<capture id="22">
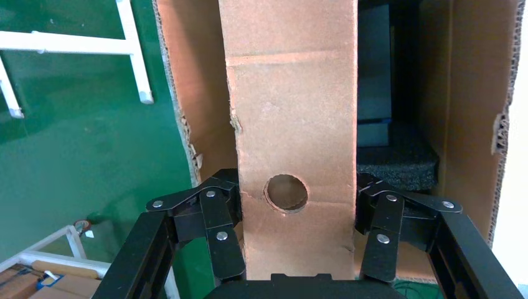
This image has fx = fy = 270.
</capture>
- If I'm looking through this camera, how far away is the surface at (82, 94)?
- roughly 1.41 metres
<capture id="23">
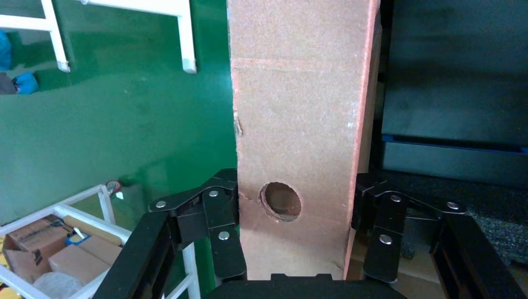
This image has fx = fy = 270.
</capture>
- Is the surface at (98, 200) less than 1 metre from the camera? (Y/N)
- N
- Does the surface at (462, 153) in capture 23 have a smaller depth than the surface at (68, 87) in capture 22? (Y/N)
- Y
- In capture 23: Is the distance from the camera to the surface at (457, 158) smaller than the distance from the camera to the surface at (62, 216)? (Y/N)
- Y
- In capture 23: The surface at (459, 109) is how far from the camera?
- roughly 0.33 metres
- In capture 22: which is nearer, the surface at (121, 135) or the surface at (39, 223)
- the surface at (121, 135)
